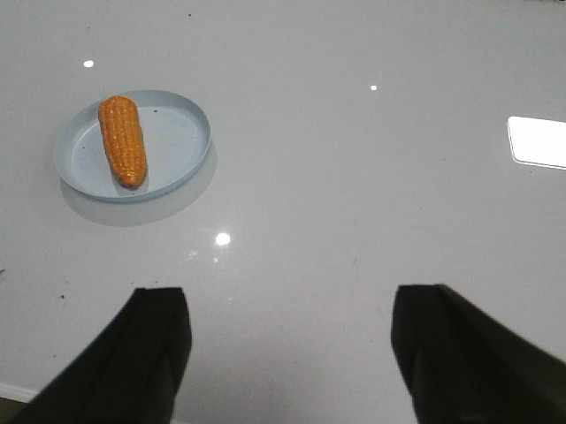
Before I do anything, I need to know how wide the corn at [120, 128] is. Answer in centimeters. Reply in plain English.
Answer: 4.0 centimeters
Determine the distance from the corn at [120, 128] to the plate at [175, 127]. Answer in centimeters. Reply in plain English.
Answer: Straight line: 7.8 centimeters.
Compute the depth of the plate at [175, 127] in camera coordinates. Answer in centimeters. Reply in plain English.
Answer: 56.2 centimeters from the camera.
